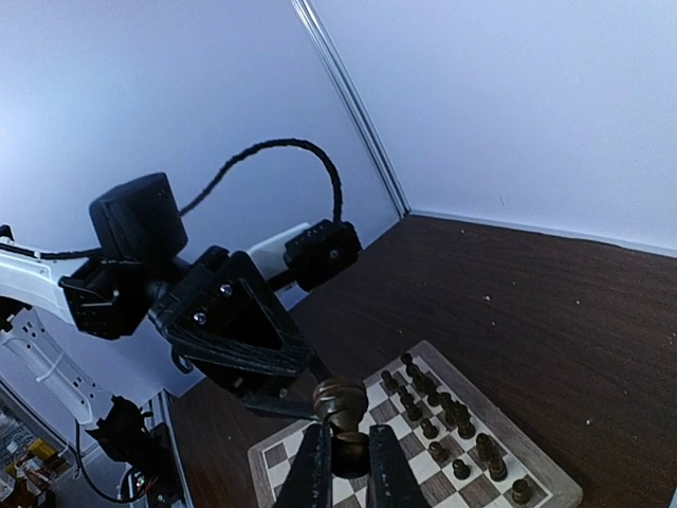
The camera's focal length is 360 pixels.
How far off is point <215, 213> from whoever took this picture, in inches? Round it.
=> Approx. 27 inches.
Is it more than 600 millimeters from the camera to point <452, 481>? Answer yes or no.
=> No.
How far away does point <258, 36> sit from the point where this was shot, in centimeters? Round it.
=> Approx. 66 centimeters.
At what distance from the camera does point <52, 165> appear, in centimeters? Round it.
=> Approx. 51 centimeters.
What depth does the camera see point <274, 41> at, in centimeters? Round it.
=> Approx. 68 centimeters.
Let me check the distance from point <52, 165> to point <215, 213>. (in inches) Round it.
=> Approx. 14 inches.
